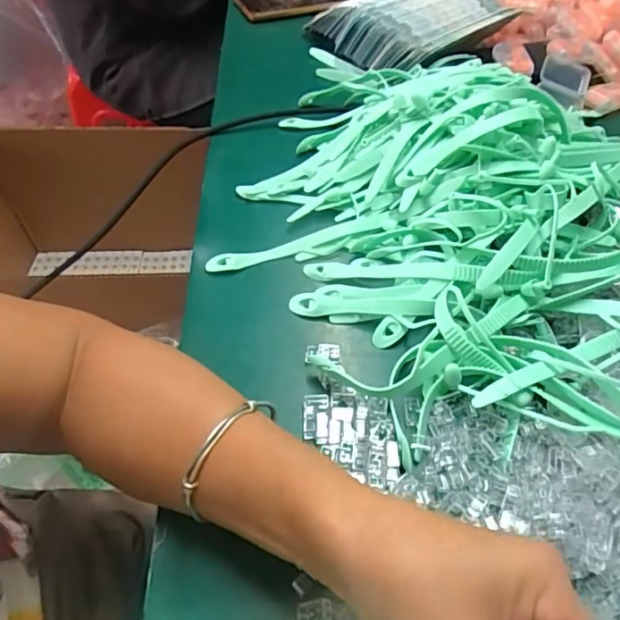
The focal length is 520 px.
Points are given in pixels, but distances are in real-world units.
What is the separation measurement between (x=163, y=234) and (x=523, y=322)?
0.895 metres

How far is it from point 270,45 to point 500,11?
0.280 meters

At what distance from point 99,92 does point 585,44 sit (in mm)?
833

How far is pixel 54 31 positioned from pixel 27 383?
1739mm

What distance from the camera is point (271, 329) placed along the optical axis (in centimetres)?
37.3

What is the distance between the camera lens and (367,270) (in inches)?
15.56

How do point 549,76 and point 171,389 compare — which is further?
point 549,76

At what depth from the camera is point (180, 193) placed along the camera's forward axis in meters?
1.015

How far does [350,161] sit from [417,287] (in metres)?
0.148

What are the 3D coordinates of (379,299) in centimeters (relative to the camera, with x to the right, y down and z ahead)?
(5.0, -0.8, 36.7)

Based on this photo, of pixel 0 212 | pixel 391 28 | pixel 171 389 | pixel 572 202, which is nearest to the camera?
pixel 171 389

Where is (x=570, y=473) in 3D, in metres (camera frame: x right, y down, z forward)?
(0.147, 0.092, 0.287)

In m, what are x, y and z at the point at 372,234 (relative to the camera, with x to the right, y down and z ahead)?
(0.051, -0.061, 0.414)

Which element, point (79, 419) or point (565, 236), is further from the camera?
point (565, 236)

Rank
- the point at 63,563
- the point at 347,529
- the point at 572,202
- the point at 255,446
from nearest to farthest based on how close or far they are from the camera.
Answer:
1. the point at 347,529
2. the point at 255,446
3. the point at 572,202
4. the point at 63,563

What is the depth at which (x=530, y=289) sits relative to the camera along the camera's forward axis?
0.351 metres

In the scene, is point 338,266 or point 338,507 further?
point 338,266

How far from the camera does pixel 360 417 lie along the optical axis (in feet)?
1.044

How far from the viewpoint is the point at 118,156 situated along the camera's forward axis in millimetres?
929

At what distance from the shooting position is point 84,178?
0.965 m

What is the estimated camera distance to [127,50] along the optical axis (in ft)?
3.096

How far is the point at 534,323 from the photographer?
0.354m

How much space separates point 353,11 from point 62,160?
626 millimetres
